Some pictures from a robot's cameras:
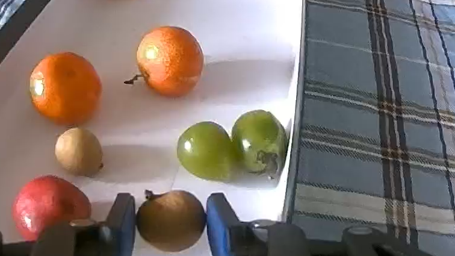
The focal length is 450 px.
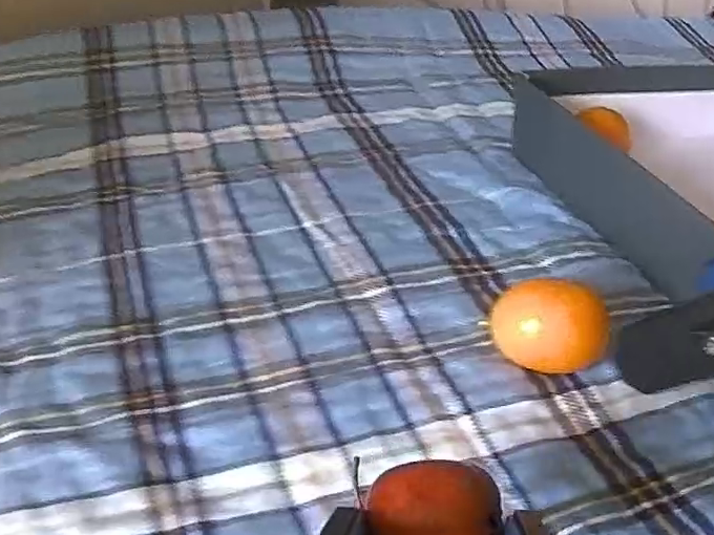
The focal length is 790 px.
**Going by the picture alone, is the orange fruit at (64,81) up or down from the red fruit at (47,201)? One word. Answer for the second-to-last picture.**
up

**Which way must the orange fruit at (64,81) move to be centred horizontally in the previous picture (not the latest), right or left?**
right

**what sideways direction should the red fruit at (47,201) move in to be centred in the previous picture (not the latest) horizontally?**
right

